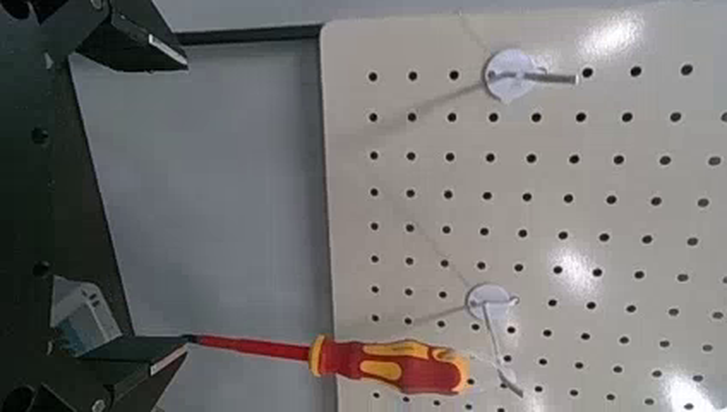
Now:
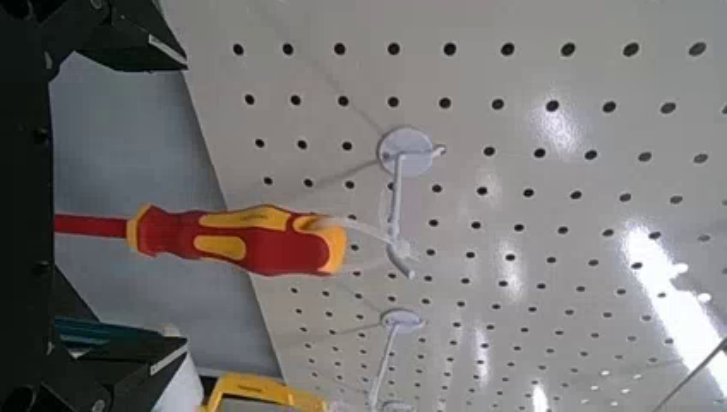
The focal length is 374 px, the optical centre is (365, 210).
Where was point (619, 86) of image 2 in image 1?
[646, 261]
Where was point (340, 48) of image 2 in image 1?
[446, 229]
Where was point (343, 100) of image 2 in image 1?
[445, 263]
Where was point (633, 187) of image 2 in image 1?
[669, 336]
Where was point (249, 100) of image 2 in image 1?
[374, 259]
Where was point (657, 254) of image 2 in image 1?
[705, 397]
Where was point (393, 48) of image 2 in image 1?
[484, 231]
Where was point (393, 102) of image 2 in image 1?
[481, 265]
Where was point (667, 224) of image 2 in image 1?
[706, 368]
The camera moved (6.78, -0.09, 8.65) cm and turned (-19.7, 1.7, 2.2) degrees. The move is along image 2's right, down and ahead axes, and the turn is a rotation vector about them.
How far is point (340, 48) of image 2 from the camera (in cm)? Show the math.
Match in image 1: (446, 229)
Lens distortion: small
With the camera's turn undone = (446, 229) rotated by (19.7, -1.7, -2.2) degrees = (436, 94)
Parallax in x = 436 - 340 = 96 px
Pixels from centre = 436 - 365 = 71 px
Depth = (focal length * move right - pixels from centre * move ahead) / parallax = (374 * 6.78 - 71 * 8.65) / 96 = (2535.72 - 614.15) / 96 = 1921.57 / 96 = 20.0 cm
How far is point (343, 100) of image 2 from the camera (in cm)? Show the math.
Match in image 1: (445, 263)
Lens distortion: small
With the camera's turn undone = (445, 263) rotated by (19.7, -1.7, -2.2) degrees = (434, 130)
Parallax in x = 434 - 343 = 91 px
Pixels from centre = 434 - 365 = 69 px
Depth = (focal length * move right - pixels from centre * move ahead) / parallax = (374 * 6.78 - 69 * 8.65) / 91 = (2535.72 - 596.85) / 91 = 1938.87 / 91 = 21.3 cm
